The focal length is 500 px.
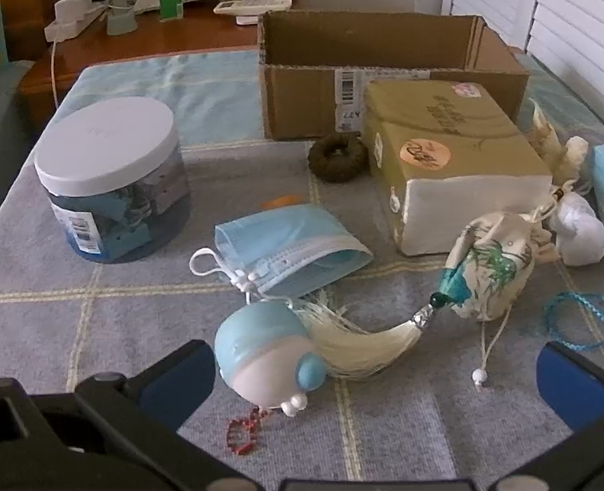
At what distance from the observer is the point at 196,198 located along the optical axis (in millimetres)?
358

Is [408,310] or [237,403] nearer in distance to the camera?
[237,403]

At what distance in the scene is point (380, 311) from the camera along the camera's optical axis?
276 mm

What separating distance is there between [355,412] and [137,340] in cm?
12.7

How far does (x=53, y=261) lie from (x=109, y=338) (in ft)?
0.289

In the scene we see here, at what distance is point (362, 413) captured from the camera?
230 mm

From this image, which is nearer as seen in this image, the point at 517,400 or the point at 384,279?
the point at 517,400

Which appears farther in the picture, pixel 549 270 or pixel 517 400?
pixel 549 270

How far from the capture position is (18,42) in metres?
0.789

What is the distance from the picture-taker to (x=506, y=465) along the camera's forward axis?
202 mm

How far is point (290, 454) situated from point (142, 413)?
15.1 centimetres

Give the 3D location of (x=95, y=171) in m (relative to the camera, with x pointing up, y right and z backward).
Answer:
(0.041, -0.121, -0.268)

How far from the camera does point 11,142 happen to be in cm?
68.9

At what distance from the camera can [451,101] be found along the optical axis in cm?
33.1

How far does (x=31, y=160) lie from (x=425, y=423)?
40.1cm

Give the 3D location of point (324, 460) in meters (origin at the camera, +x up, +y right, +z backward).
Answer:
(-0.099, 0.008, -0.214)

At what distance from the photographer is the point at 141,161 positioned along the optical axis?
0.277 metres

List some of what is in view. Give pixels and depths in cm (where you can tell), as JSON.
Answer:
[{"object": "open brown cardboard box", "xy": [384, 69]}, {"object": "olive paper-wrapped box", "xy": [449, 162], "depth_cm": 27.7}]
